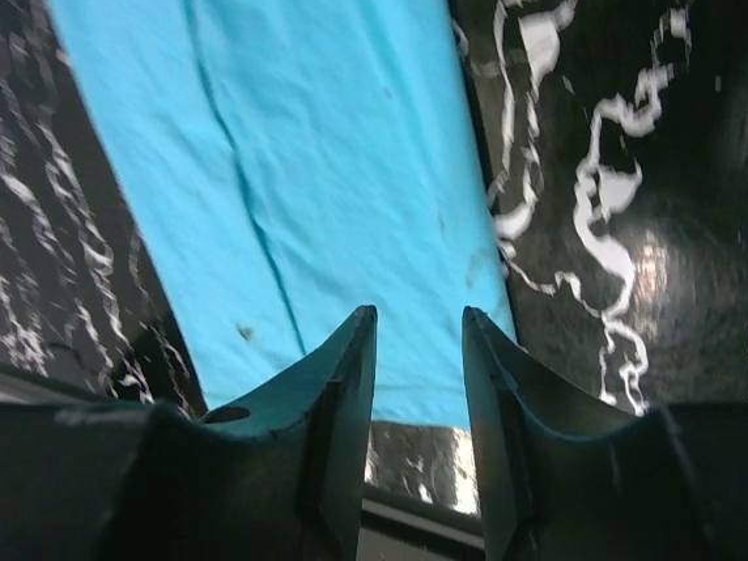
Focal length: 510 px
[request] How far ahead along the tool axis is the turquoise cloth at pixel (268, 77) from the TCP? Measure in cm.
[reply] 13.0
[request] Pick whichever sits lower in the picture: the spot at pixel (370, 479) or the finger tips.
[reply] the spot at pixel (370, 479)
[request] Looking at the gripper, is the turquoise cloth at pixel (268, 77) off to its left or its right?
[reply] left
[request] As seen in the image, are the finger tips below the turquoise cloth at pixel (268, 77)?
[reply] yes
